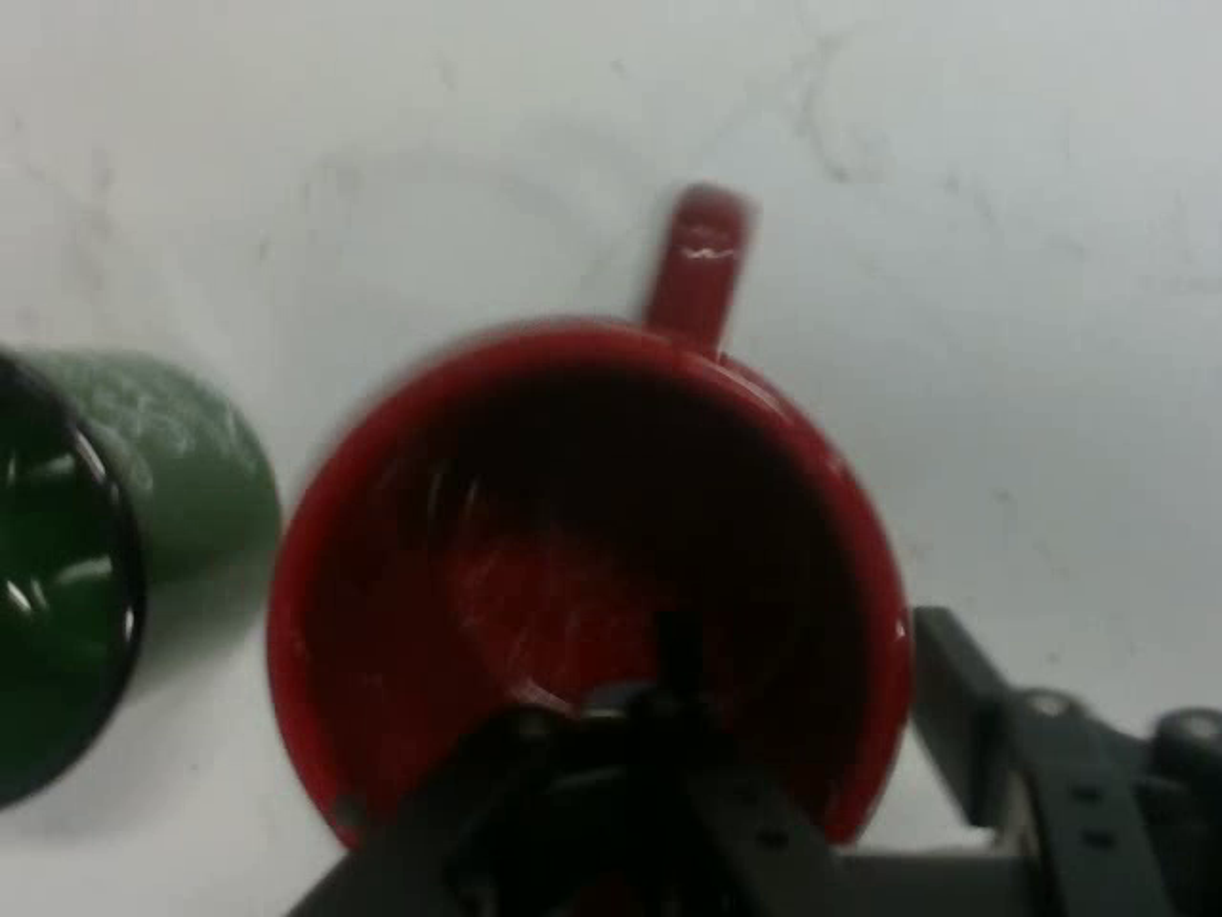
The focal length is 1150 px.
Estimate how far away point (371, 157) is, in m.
0.266
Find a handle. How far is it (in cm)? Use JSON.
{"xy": [711, 220], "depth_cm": 25.7}
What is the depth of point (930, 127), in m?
0.252
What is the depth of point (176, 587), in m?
0.215
